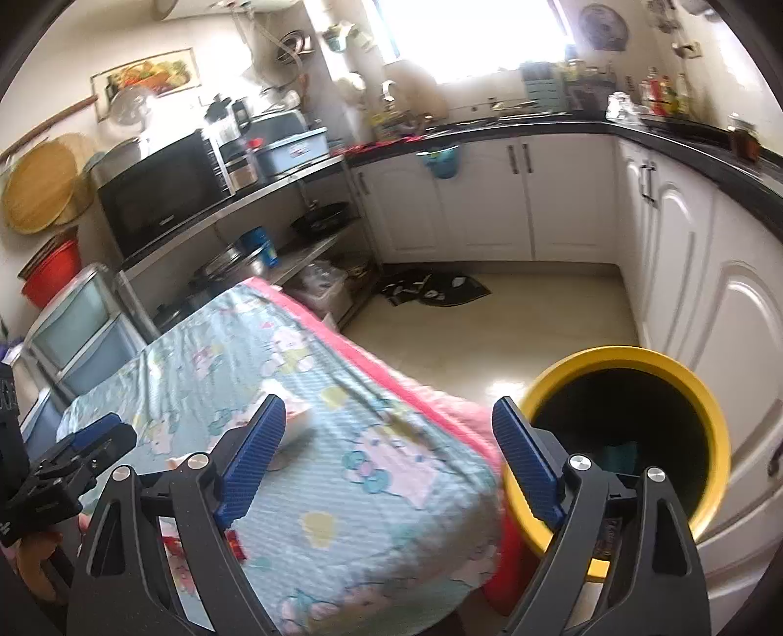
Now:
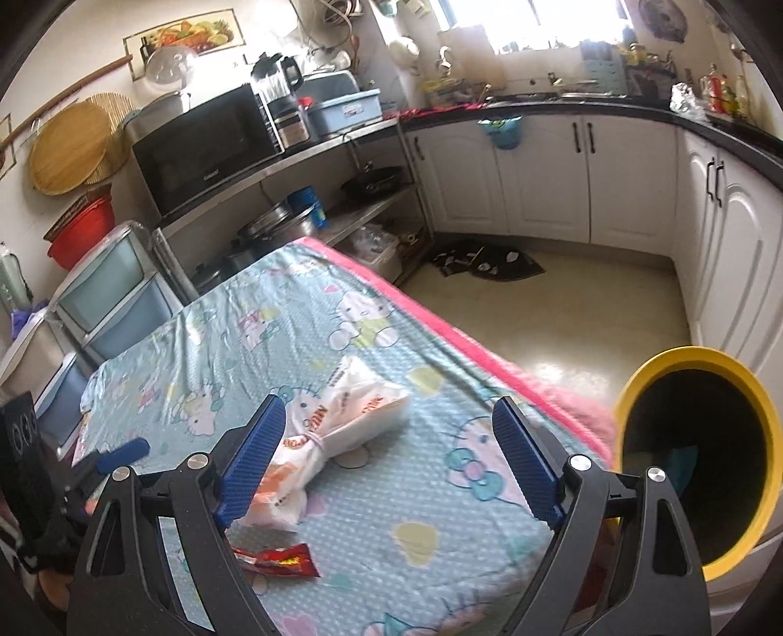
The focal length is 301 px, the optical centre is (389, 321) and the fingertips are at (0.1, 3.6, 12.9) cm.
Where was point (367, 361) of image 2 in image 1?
[288, 385]
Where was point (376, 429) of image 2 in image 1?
[287, 437]
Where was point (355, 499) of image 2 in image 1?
[274, 495]
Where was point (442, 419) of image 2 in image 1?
[343, 428]
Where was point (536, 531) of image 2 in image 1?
[416, 519]
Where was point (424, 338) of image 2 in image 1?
[335, 363]
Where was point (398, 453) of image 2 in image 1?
[307, 457]
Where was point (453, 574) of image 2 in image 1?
[347, 555]
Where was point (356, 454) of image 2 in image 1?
[275, 460]
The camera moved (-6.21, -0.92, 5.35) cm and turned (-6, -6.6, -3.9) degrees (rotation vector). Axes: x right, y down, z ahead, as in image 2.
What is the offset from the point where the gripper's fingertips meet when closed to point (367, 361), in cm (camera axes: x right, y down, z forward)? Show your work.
In image 1: (288, 385)
Lens distortion: too large to triangulate
Depth ≈ 31.4 cm
Right of the camera = (x - centre x) · depth / focal length = (367 - 389) · 31.4 / 301 = -2.3 cm
Down from the camera = (y - centre y) · depth / focal length = (361 - 321) · 31.4 / 301 = 4.2 cm
From the fingertips = (right, down, depth) - fingertips = (-2.3, 4.2, 31.4) - (0.1, 3.6, 12.9) = (-2.4, 0.6, 18.5) cm
Would closing now pinch that exact spot? no
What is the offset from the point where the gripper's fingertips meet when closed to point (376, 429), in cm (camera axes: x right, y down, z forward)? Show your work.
In image 1: (287, 437)
Lens distortion: too large to triangulate
Depth ≈ 23.0 cm
Right of the camera ≈ -1.0 cm
Down from the camera ≈ 8.7 cm
From the fingertips = (right, down, depth) - fingertips = (-1.0, 8.7, 23.0) - (0.1, 3.6, 12.9) = (-1.1, 5.1, 10.1) cm
Would closing now pinch that exact spot? no
